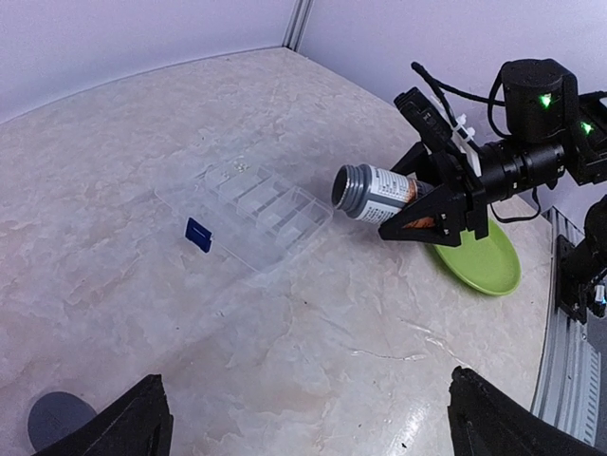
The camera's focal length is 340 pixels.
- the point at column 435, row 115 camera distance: 24.6 centimeters
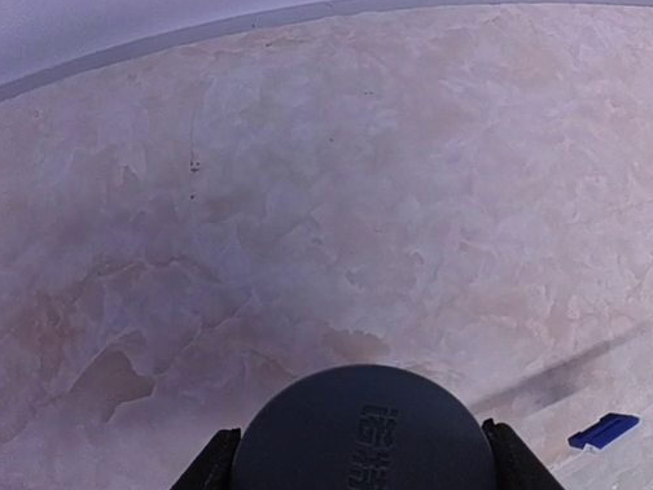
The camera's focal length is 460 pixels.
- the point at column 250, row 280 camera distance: 20.5 centimeters
